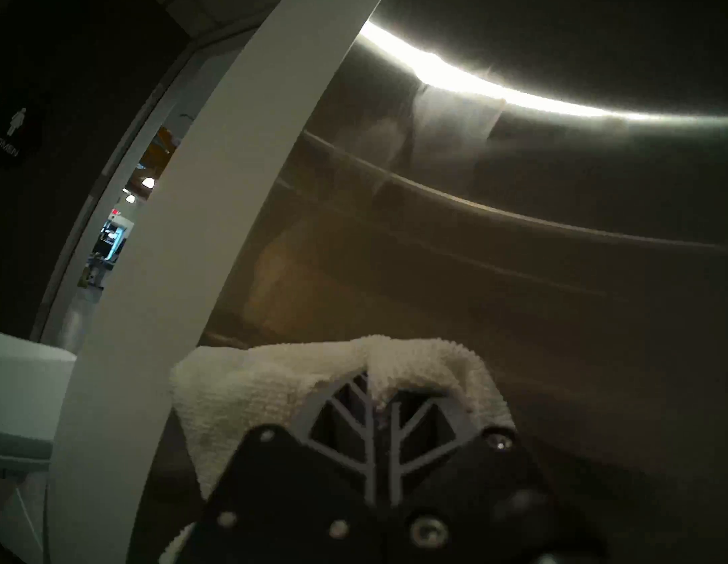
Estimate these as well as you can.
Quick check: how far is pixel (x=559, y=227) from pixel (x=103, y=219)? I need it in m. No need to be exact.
around 1.89 meters
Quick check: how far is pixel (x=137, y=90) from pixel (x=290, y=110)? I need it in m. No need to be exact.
around 1.62 meters
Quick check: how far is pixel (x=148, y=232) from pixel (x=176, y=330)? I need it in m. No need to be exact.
around 0.16 meters
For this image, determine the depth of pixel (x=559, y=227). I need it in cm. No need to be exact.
around 12 centimeters
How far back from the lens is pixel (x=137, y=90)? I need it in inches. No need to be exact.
around 54 inches
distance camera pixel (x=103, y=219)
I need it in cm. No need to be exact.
around 144 centimeters
